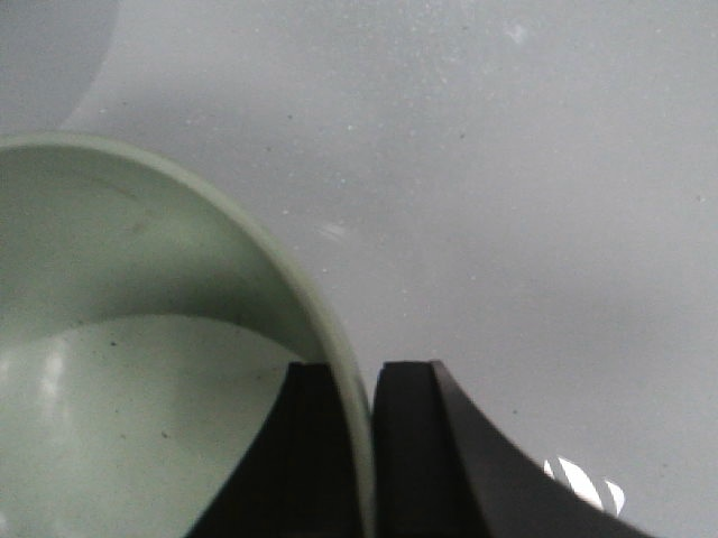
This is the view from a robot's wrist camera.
Operator: distance from camera to the point at column 516, row 83?
A) 27.8 cm
B) 17.0 cm
C) 45.4 cm
D) 10.4 cm
Robot: B) 17.0 cm
Operator: Depth of the point at column 189, row 257 from the viewer?
A) 15.3 cm
B) 8.4 cm
Robot: A) 15.3 cm
Operator: How long would a straight line from the point at column 516, row 83 to the point at column 540, row 487 be?
A) 8.1 cm
B) 12.8 cm
C) 20.3 cm
Robot: B) 12.8 cm
Operator: Say the depth of the point at column 63, row 47.
A) 20.0 cm
B) 13.2 cm
Robot: A) 20.0 cm
Operator: Looking at this photo, what's the depth of the point at column 375, row 205?
A) 17.5 cm
B) 35.8 cm
Robot: A) 17.5 cm
Operator: I need the actual distance from the point at column 375, row 205 to the point at column 63, row 47, not the on-screen one.
A) 21.3 cm
B) 12.8 cm
C) 7.7 cm
Robot: B) 12.8 cm
Operator: I'm checking: the point at column 553, row 98 further than 30 cm from the camera?
A) No
B) Yes
Robot: A) No
Operator: For this image, determine the depth of the point at column 540, row 487.
A) 3.7 cm
B) 7.6 cm
C) 0.8 cm
D) 1.8 cm
Robot: B) 7.6 cm
